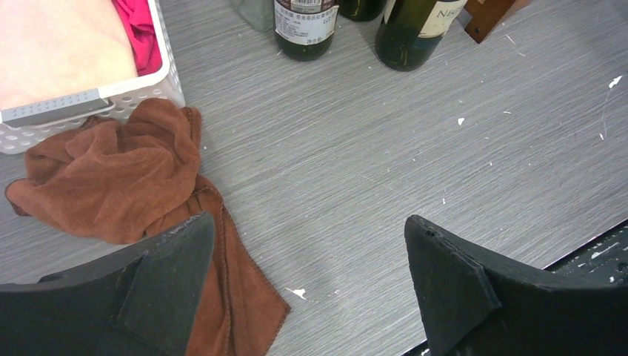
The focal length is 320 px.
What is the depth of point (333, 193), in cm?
35.7
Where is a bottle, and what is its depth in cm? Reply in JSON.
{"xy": [304, 16], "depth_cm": 32.2}
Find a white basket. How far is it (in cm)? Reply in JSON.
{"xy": [38, 120], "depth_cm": 28.7}
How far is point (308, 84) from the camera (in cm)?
39.1
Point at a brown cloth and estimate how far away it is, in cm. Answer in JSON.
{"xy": [112, 187], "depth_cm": 28.6}
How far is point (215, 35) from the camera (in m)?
0.400
